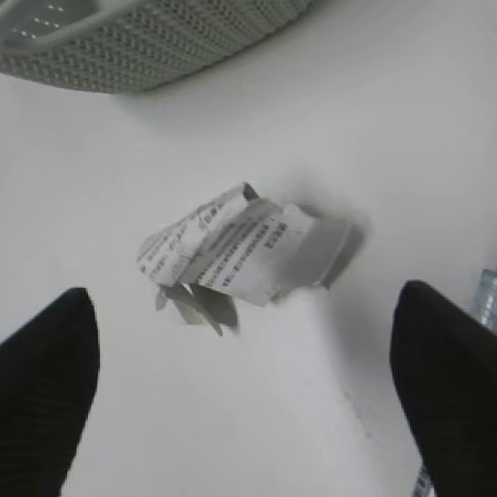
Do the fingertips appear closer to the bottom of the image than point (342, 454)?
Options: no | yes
no
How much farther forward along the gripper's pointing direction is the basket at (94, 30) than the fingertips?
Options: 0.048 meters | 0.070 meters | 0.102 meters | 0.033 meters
0.070 meters
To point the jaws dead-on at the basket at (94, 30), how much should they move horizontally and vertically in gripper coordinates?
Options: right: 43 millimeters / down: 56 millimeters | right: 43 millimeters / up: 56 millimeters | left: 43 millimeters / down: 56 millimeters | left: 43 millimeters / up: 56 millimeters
left: 43 millimeters / up: 56 millimeters
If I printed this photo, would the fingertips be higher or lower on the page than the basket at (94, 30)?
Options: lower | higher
lower
